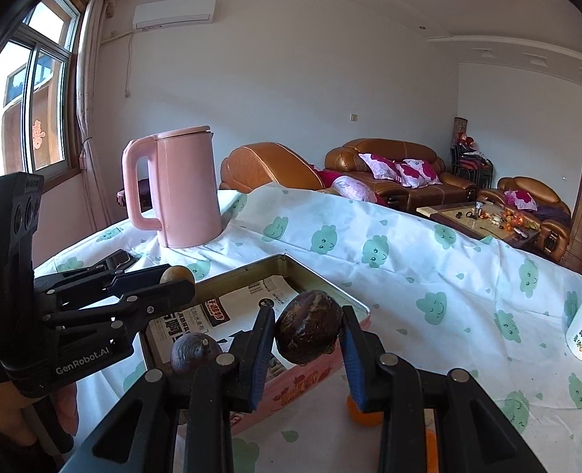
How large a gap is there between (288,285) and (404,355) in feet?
0.563

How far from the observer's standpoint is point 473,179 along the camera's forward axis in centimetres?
295.6

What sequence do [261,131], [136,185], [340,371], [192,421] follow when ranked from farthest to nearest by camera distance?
1. [261,131]
2. [136,185]
3. [340,371]
4. [192,421]

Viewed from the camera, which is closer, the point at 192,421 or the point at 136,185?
the point at 192,421

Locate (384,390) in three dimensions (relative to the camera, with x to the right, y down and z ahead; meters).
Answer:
(0.028, 0.047, 0.059)

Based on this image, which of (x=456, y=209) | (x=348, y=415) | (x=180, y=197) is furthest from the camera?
(x=456, y=209)

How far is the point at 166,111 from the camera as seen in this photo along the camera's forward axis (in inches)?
72.57

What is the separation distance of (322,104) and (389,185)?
3.995ft

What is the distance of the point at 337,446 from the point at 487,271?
33.0 cm

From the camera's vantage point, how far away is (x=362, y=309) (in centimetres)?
21.8

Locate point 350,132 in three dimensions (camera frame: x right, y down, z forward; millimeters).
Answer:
(710, -1285, 2721)

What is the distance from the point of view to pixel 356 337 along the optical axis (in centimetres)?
8.5

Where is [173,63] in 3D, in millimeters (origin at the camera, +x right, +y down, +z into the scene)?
(-1131, -1651, 1660)

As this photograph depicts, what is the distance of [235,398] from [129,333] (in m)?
0.076

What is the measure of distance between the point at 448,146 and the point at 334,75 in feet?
8.475

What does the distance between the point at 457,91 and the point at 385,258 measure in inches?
193.07

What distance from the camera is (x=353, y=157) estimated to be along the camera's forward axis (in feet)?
8.081

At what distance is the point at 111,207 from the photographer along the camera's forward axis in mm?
1836

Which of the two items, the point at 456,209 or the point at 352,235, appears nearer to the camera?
the point at 352,235

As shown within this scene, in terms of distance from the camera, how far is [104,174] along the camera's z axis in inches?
68.99

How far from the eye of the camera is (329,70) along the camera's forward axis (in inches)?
90.73

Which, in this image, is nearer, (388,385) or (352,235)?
(388,385)

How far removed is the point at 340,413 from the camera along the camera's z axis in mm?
159
